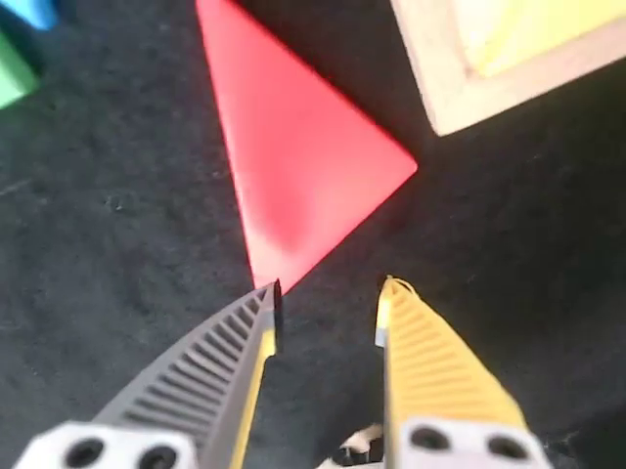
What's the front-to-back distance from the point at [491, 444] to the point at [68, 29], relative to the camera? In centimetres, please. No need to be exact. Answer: 3 cm.
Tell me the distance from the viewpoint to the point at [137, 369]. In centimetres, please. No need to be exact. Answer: 17 cm.
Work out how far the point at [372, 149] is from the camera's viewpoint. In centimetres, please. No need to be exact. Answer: 12 cm.
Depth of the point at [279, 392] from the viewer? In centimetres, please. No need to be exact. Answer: 19 cm.
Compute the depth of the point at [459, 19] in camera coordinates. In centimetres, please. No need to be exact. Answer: 10 cm.
